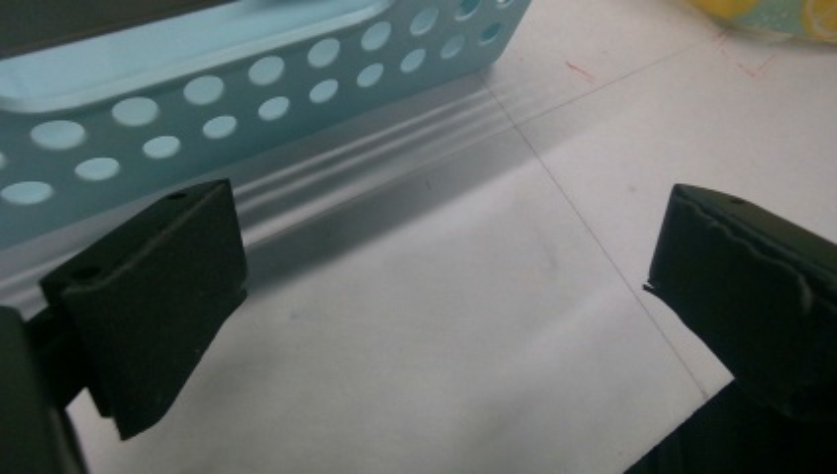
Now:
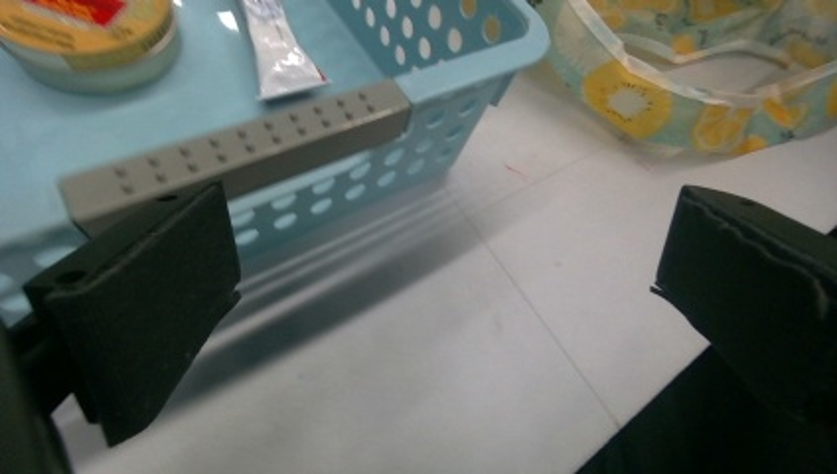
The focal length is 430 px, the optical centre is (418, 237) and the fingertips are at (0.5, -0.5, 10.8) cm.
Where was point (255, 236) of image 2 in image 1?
[233, 126]
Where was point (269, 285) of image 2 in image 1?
[258, 198]
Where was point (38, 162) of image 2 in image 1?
out of view
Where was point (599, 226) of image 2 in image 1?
[686, 143]
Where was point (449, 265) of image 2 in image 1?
[491, 183]
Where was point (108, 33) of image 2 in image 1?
out of view
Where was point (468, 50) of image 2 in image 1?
out of view
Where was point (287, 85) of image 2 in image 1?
out of view
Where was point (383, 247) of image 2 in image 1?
[407, 158]
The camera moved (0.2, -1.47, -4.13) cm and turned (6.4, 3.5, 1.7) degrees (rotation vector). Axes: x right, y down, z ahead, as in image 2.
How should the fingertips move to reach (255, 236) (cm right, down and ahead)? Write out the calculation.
In image 1: (233, 126)
Lens distortion: small
Without the rotation = (233, 126) rotated by (-6.4, -3.5, -1.7) degrees = (203, 179)
Disparity in y = 179 - 236 = -57 px
Pixels from centre = 179 - 237 = -58 px
Depth = (focal length · move down - pixels from centre · move ahead) / disparity = (430 · (-1.47) - (-58) · (-4.13)) / (-57) = (-632.1 - 239.54) / (-57) = -871.64 / (-57) = 15.3 cm
Right of the camera = (x - centre x) · depth / focal length = (255 - 418) · 15.3 / 430 = -5.8 cm
Down from the camera = (y - centre y) · depth / focal length = (236 - 237) · 15.3 / 430 = 0.0 cm
Offset = (right, down, depth) - fingertips = (-5.8, 0.0, 15.3) - (0.5, -0.5, 10.8) = (-6.3, 0.5, 4.5) cm
Between the fingers? no
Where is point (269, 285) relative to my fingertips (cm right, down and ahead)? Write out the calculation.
In image 1: (258, 198)
Lens distortion: small
Without the rotation = (258, 198) rotated by (-6.4, -3.5, -1.7) degrees = (228, 251)
Disparity in x = 228 - 269 = -41 px
Pixels from centre = 228 - 418 = -190 px
Depth = (focal length · move right - pixels from centre · move ahead) / disparity = (430 · 0.2 - (-190) · (-4.13)) / (-41) = (86 - 784.7) / (-41) = -698.7 / (-41) = 17.0 cm
Right of the camera = (x - centre x) · depth / focal length = (269 - 418) · 17.0 / 430 = -5.9 cm
Down from the camera = (y - centre y) · depth / focal length = (285 - 237) · 17.0 / 430 = 1.9 cm
Offset = (right, down, depth) - fingertips = (-5.9, 1.9, 17.0) - (0.5, -0.5, 10.8) = (-6.4, 2.4, 6.2) cm
Between the fingers? no
